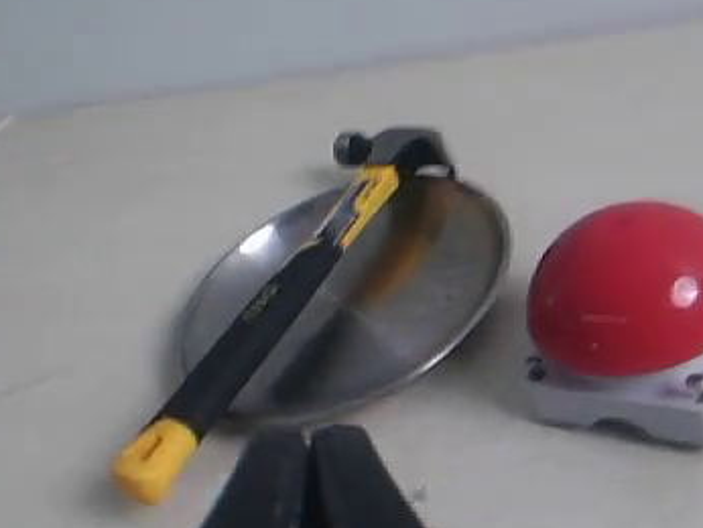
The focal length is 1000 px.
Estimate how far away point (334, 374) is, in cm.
52.2
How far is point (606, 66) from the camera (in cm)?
67.3
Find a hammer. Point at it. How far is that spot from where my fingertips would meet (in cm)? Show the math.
Where the fingertips would meet: at (310, 507), depth: about 12.0 cm
Hammer: at (397, 155), depth: about 58.4 cm
Ahead = object depth - fingertip depth = 58.4 - 12.0 = 46.4 cm
Right of the fingertips: about 5.7 cm
Down from the fingertips: about -7.5 cm
Total distance = sqrt(ahead^2 + right^2 + down^2) = sqrt(46.4^2 + 5.7^2 + (-7.5)^2) = 47.3 cm
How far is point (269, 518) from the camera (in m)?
0.093
